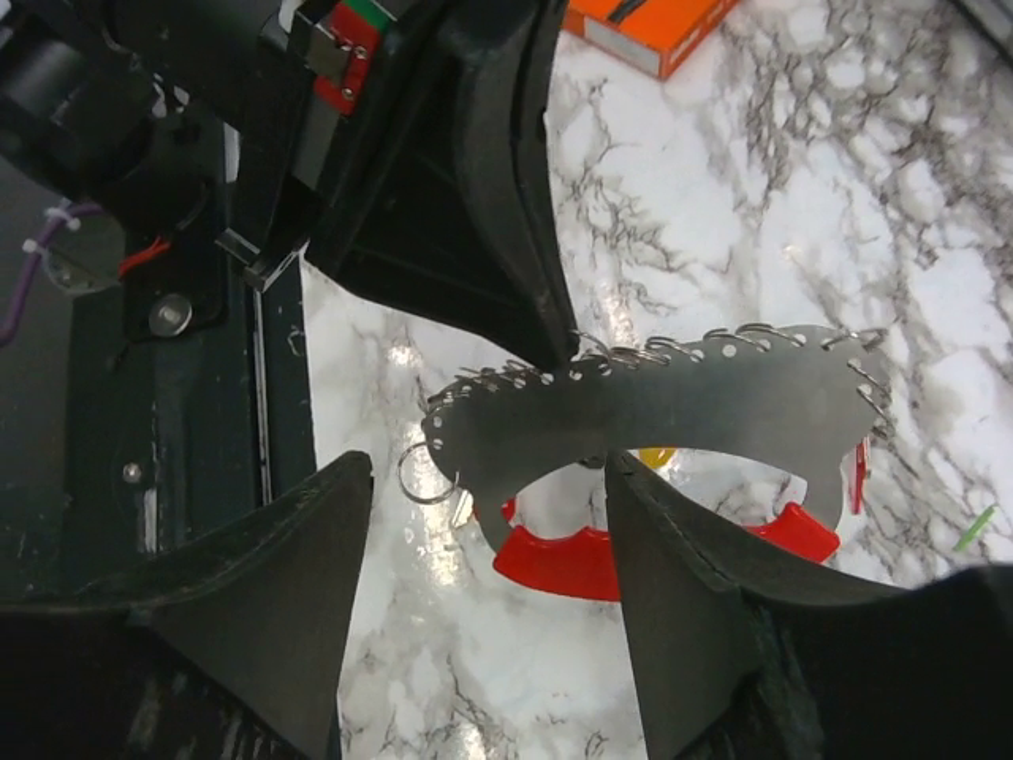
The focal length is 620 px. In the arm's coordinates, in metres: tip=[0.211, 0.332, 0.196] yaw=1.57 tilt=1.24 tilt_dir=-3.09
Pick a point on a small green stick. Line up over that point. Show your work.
Small green stick: at (978, 523)
Spot straight below the gripper: (530, 519)
Offset right in the picture ≈ 0.200 m
Offset up in the picture ≈ 0.004 m
Picture right, in the arm's axes = (cos(yaw), sin(yaw)) = (cos(1.57), sin(1.57)) = (0.001, 1.000)
Picture up, in the arm's axes = (-sin(yaw), cos(yaw)) = (-1.000, 0.001)
Move = offset right · picture right + offset up · picture up = 0.200 · (0.001, 1.000) + 0.004 · (-1.000, 0.001) = (-0.004, 0.200) m
New position = tip + move = (0.211, 0.332) + (-0.004, 0.200) = (0.207, 0.532) m
Distance to move = √((-0.004)² + 0.200²) = 0.200 m
Lined up to begin with (within 0.02 m)? 0.200 ≥ 0.02, so no
